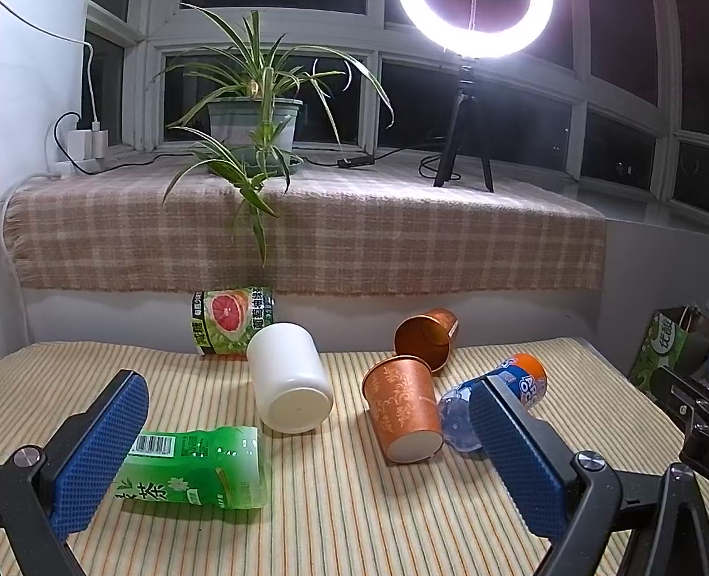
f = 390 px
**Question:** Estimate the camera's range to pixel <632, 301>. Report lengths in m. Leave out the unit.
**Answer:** 0.657

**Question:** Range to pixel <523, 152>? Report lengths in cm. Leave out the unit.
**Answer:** 131.7

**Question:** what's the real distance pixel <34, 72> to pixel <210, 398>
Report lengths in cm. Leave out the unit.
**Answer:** 56.4

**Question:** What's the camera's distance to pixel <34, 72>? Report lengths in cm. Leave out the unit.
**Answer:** 37.0

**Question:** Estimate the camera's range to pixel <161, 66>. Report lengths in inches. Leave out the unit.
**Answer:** 35.8

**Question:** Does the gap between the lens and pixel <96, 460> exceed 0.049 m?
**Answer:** yes

